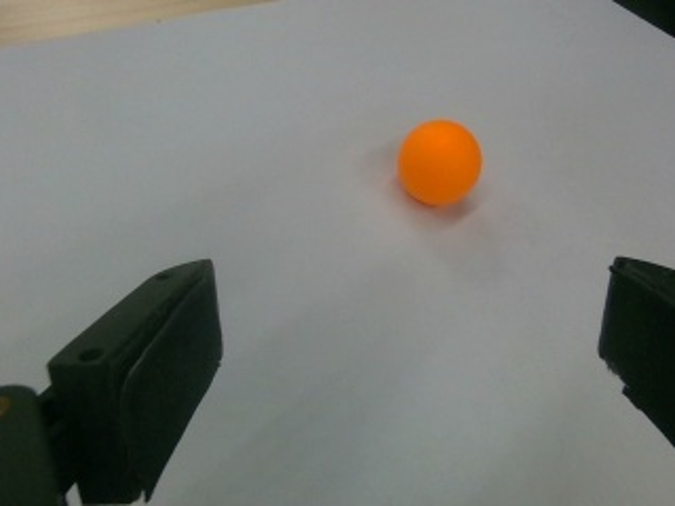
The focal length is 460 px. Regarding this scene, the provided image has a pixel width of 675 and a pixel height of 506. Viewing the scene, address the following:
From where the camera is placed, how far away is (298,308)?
0.18 metres

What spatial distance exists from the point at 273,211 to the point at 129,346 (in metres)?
0.15

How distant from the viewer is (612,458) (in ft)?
0.54

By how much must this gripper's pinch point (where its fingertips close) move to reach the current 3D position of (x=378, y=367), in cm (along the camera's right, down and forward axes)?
(-0.1, 3.6, 6.1)

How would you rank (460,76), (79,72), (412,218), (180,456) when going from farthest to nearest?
(460,76)
(79,72)
(412,218)
(180,456)

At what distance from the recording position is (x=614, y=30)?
1.255 feet

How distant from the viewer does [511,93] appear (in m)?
0.30

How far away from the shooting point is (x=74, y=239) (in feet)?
0.62

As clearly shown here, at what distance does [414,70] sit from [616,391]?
0.724ft

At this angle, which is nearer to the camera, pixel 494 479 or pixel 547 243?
pixel 494 479

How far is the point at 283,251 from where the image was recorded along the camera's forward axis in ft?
0.65

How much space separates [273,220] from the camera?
20.8 centimetres

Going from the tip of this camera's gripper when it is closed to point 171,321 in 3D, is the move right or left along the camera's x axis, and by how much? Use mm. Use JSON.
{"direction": "left", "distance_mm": 44}

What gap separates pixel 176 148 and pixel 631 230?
24.1 centimetres

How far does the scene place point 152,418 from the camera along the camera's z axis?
0.235 feet

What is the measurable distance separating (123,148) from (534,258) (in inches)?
7.97

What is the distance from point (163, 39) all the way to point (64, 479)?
0.27m

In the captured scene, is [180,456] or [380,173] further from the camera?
[380,173]

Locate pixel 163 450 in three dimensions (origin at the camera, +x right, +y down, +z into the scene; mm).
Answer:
(-28, 32, 75)

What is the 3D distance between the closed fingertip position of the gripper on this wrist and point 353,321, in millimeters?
74

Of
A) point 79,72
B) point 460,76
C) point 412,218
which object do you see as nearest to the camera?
point 412,218

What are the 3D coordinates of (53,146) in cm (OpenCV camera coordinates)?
(-12.8, -4.8, 21.5)

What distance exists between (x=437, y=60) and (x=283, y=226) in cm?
18.2

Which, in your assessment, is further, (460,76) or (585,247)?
(460,76)

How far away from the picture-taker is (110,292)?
17.7 centimetres

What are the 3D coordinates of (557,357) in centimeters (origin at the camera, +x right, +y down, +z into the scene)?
(9.3, 4.4, 18.7)

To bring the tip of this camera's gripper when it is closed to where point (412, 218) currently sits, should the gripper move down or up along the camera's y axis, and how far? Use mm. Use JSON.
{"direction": "up", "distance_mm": 24}
